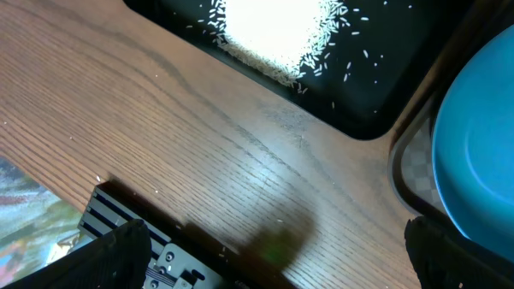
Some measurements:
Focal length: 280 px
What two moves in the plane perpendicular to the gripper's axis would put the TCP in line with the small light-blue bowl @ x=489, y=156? Move the gripper 0.187m right and 0.050m down.
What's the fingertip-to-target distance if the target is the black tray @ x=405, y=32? Distance is 0.224m.
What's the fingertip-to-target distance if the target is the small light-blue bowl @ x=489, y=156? Distance is 0.237m.
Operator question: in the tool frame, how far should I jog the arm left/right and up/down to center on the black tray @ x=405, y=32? Shift 0.114m right and 0.047m up.
